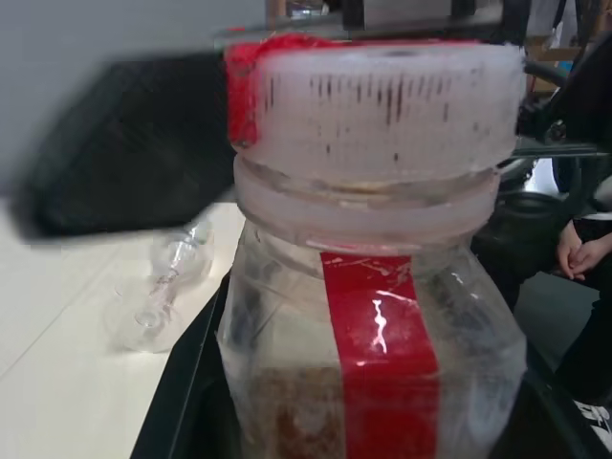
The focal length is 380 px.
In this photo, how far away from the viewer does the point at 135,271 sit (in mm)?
430

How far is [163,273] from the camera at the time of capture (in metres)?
0.42

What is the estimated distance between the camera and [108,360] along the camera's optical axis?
1.054 feet

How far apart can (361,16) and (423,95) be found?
0.126ft

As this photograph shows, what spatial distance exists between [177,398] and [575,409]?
0.214 feet

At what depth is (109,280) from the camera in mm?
416

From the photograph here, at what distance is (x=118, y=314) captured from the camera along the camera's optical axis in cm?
36.9

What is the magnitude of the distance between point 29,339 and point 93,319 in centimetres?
5.3

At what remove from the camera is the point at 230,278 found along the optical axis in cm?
7.2

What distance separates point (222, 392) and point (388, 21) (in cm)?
8.2

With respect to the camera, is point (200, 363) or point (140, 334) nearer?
point (200, 363)

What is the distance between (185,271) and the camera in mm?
421

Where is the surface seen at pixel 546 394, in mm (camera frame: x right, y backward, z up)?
(40, -63, -28)

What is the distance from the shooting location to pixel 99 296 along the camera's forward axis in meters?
0.39

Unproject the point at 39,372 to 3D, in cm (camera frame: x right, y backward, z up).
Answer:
(-22.2, -30.9, -11.8)

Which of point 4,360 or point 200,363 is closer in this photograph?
point 200,363
